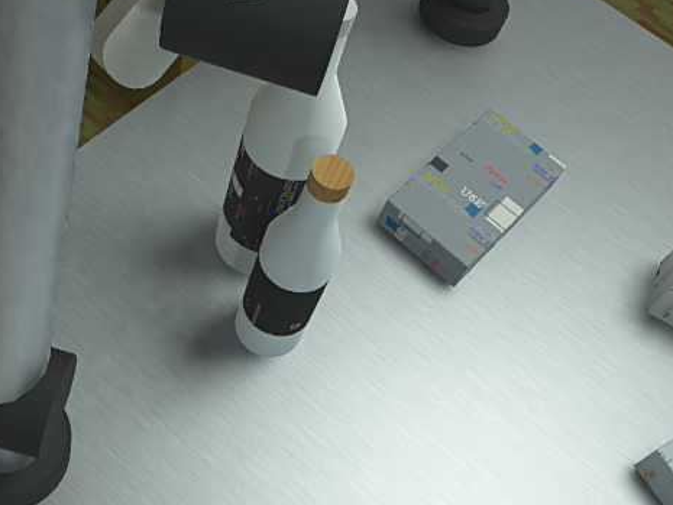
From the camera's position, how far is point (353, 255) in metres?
0.90

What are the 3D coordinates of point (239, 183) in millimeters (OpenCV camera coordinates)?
(-80, -57, 777)

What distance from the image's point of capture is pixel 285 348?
817mm

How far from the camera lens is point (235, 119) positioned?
0.95 meters

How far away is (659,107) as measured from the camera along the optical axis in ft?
3.68

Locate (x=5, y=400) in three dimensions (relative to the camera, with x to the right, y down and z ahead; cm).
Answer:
(-20.8, 9.3, 58.9)

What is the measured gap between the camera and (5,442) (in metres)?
0.60

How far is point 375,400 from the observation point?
830 millimetres

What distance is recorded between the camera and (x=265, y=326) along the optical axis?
2.566ft

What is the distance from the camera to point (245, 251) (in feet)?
2.73

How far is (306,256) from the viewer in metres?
0.70
